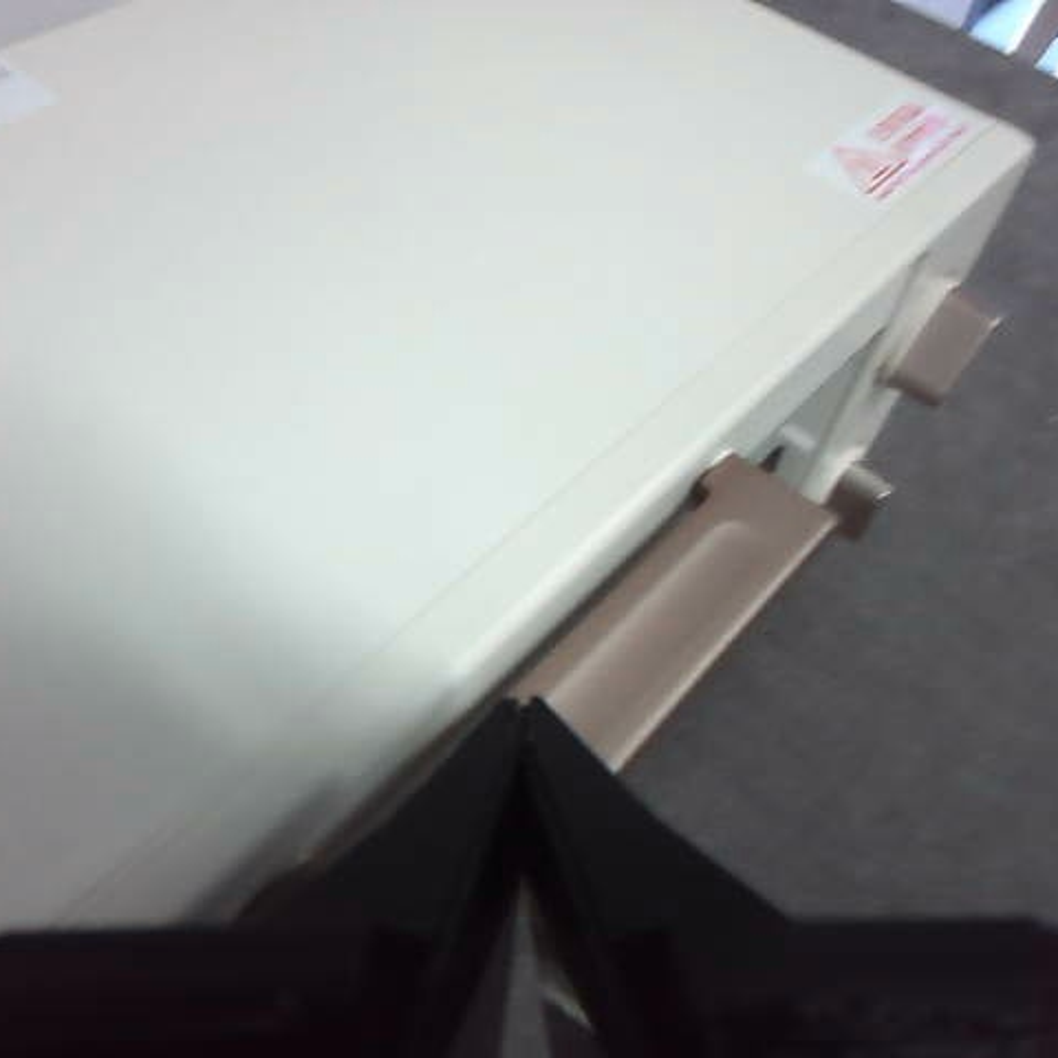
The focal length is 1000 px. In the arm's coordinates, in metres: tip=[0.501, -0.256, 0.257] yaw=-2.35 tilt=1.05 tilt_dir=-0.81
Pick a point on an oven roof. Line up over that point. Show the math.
Oven roof: pixel (349, 331)
Spot straight below the gripper: (517, 868)
Error right in the image ≈ -0.035 m
Error up in the image ≈ 0.111 m
Image right, in the arm's axes = (cos(yaw), sin(yaw)) = (cos(-2.35), sin(-2.35)) = (-0.703, -0.711)
Image up, in the arm's axes = (-sin(yaw), cos(yaw)) = (0.711, -0.703)
Move = error right · image right + error up · image up = -0.035 · (-0.703, -0.711) + 0.111 · (0.711, -0.703) = (0.104, -0.053) m
New position = tip + move = (0.501, -0.256) + (0.104, -0.053) = (0.605, -0.309) m
Distance to move = √(0.104² + (-0.053)²) = 0.117 m
Lined up before the move (within 0.02 m)? 0.117 ≥ 0.02, so no
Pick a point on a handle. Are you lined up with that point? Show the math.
Handle: pixel (668, 629)
Spot straight below the gripper: (517, 868)
Error right in the image ≈ 0.029 m
Error up in the image ≈ 0.051 m
Image right, in the arm's axes = (cos(yaw), sin(yaw)) = (cos(-2.35), sin(-2.35)) = (-0.703, -0.711)
Image up, in the arm's axes = (-sin(yaw), cos(yaw)) = (0.711, -0.703)
Move = error right · image right + error up · image up = 0.029 · (-0.703, -0.711) + 0.051 · (0.711, -0.703) = (0.016, -0.056) m
New position = tip + move = (0.501, -0.256) + (0.016, -0.056) = (0.517, -0.312) m
Distance to move = √(0.016² + (-0.056)²) = 0.058 m
Lined up (within 0.02 m)? 0.058 ≥ 0.02, so no
